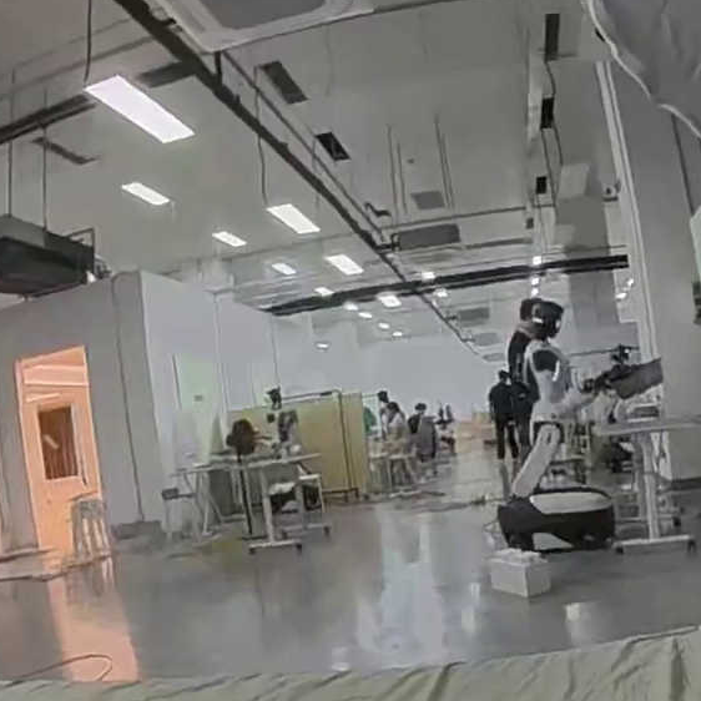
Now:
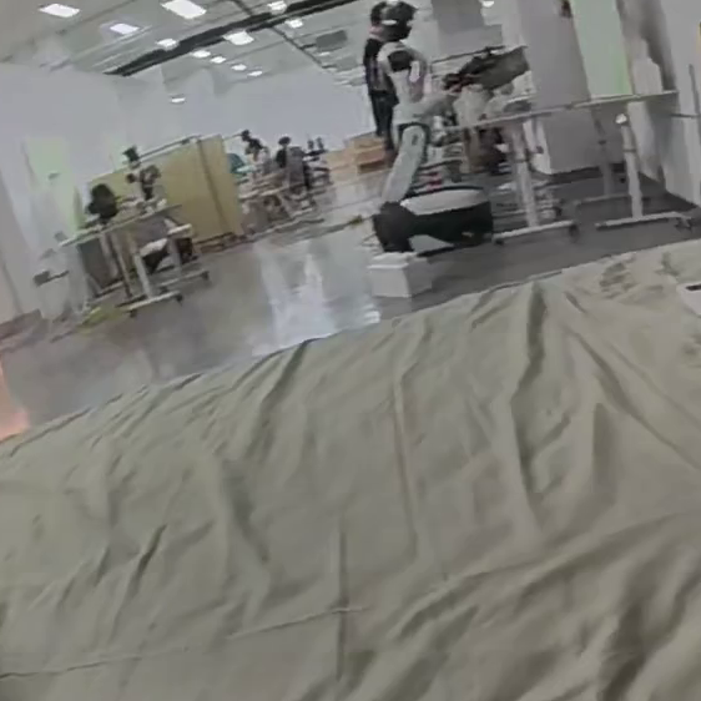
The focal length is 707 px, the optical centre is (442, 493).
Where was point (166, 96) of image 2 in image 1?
[313, 340]
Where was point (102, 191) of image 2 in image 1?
[242, 425]
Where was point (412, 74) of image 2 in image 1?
[554, 374]
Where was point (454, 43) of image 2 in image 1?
[590, 338]
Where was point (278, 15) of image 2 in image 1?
[428, 284]
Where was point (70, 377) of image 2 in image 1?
[179, 598]
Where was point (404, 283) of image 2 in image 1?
[524, 582]
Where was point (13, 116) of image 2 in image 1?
[171, 331]
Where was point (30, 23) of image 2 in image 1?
[200, 243]
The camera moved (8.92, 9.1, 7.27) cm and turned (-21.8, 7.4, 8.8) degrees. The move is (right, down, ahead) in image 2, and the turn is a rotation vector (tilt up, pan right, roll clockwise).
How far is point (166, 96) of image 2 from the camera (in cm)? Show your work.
Match in image 1: (313, 340)
Lens distortion: too large to triangulate
Estimated depth ≈ 617.2 cm
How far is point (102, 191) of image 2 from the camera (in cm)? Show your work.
Match in image 1: (242, 425)
Lens distortion: too large to triangulate
Estimated depth ≈ 593.5 cm
